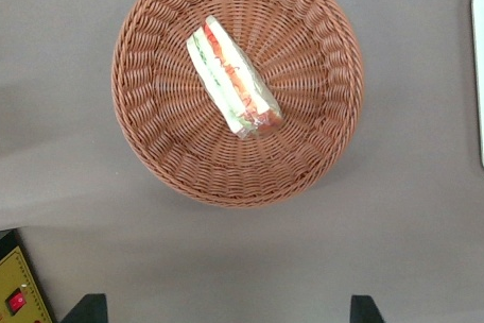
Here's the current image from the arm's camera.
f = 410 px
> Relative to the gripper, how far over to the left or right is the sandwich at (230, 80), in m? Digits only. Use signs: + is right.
-0.020
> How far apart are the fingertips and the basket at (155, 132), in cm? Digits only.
39.3
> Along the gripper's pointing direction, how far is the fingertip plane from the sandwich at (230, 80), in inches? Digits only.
11.3
